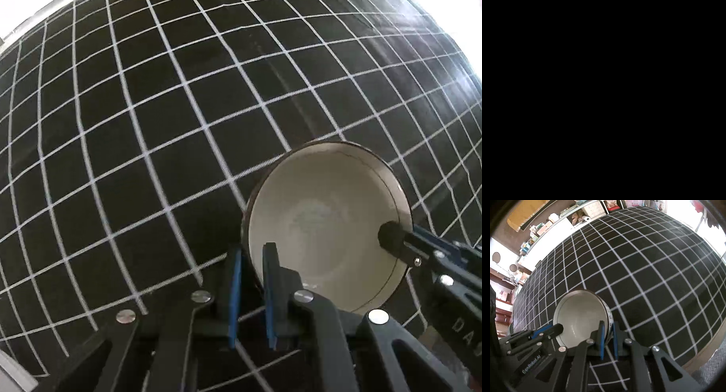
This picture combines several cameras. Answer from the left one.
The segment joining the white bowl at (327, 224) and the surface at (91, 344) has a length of 13.5 cm.
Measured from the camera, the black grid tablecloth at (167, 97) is 17.6 cm away.
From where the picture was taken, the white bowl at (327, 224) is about 14.2 cm away.
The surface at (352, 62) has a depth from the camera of 20.1 cm.
